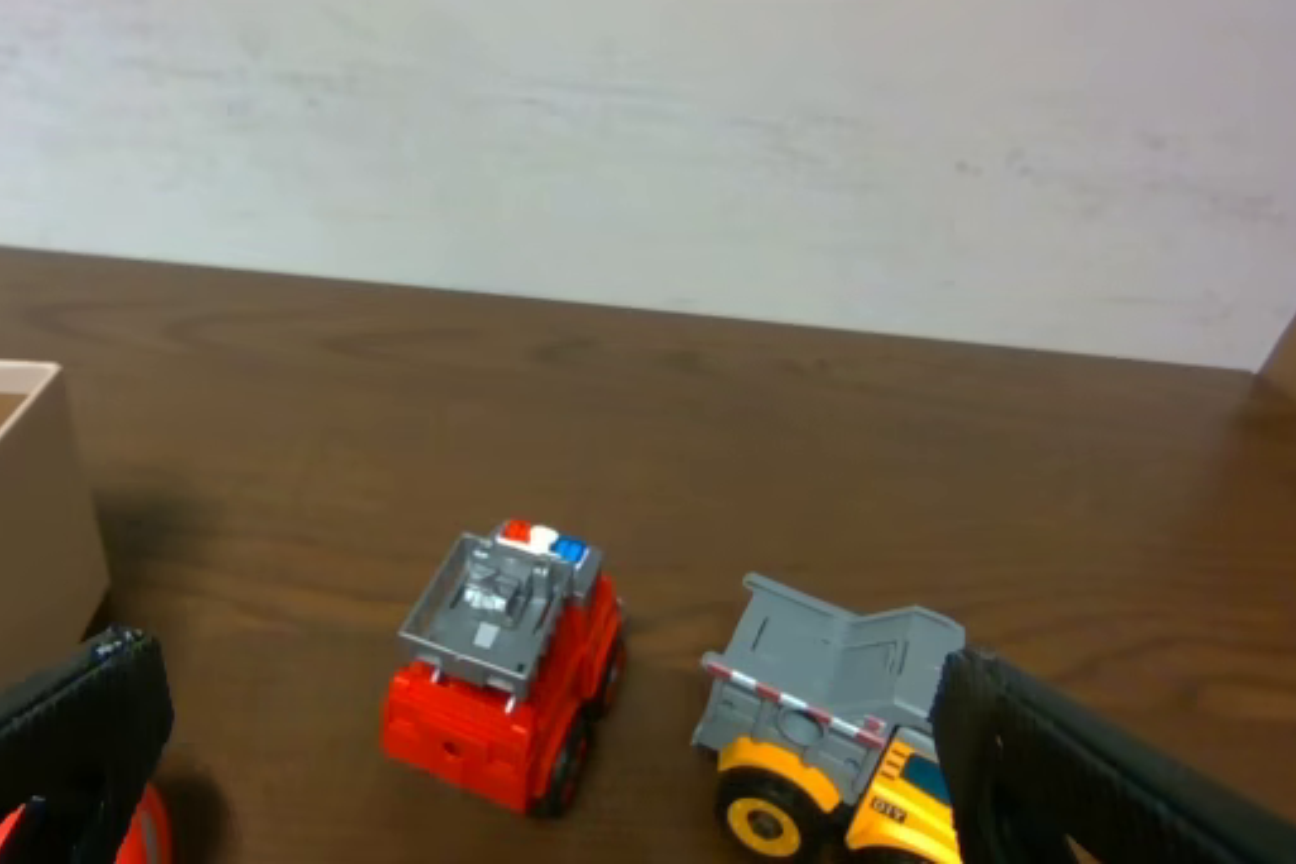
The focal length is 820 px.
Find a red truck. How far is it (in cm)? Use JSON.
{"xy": [504, 690], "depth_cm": 22.8}
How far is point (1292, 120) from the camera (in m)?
0.54
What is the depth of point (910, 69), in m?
0.53
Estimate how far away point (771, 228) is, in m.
0.58
